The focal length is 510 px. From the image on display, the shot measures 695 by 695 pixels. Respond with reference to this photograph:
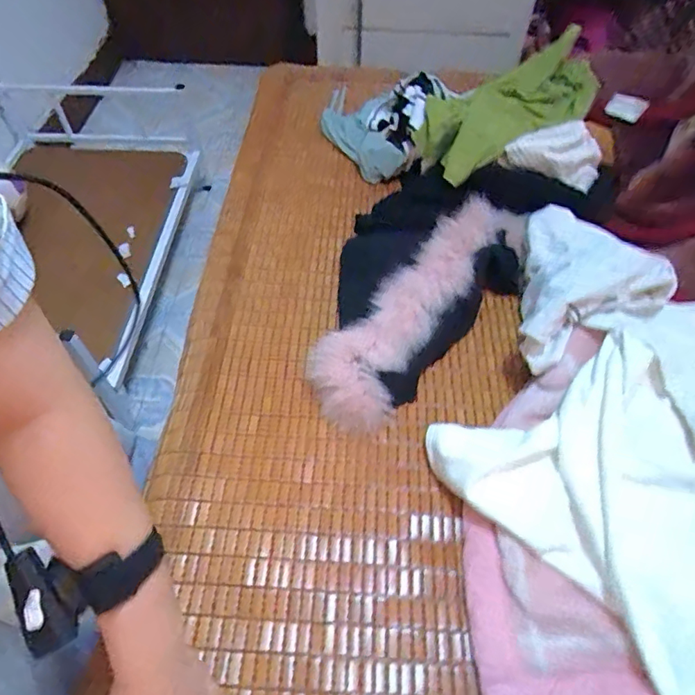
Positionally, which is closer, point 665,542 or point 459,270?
point 665,542

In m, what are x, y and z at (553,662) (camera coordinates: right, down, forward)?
(0.218, 0.333, 0.539)

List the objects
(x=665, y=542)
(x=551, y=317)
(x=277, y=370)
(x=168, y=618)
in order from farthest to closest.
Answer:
(x=277, y=370) → (x=551, y=317) → (x=665, y=542) → (x=168, y=618)

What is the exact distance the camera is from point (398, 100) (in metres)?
1.09

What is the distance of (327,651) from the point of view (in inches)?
21.90

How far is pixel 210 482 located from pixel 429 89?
87.1 centimetres

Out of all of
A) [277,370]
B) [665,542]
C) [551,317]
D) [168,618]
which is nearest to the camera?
[168,618]

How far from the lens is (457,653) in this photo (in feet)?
1.86

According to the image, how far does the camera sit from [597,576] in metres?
0.58

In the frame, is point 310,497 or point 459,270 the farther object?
point 459,270

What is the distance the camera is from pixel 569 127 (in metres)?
0.86

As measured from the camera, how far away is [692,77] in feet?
3.51

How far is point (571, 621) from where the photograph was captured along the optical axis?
55.7cm

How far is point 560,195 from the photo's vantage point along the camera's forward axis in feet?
3.13

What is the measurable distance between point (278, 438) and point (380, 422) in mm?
143

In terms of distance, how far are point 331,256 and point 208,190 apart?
1117 mm

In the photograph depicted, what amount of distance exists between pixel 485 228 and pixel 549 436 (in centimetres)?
44.5

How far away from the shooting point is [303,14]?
206.5 centimetres

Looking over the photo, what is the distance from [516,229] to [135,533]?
2.566 ft

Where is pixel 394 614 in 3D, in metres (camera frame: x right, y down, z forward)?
(0.053, 0.304, 0.581)

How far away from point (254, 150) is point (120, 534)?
42.50 inches

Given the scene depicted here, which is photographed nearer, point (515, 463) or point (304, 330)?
point (515, 463)

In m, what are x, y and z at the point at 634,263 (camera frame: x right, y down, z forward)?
(0.400, -0.117, 0.712)
